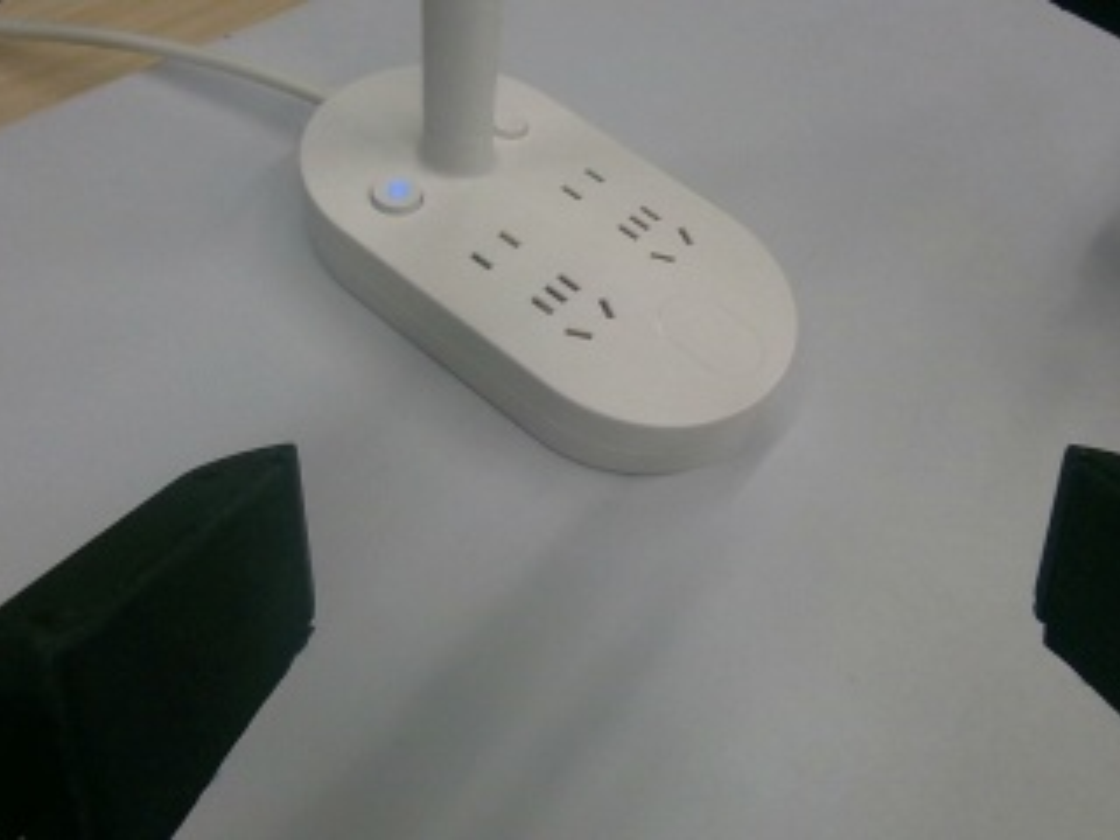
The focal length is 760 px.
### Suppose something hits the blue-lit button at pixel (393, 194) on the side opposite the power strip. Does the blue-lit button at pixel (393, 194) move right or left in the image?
right

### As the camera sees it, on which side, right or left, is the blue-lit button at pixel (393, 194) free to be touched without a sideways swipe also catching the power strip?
left

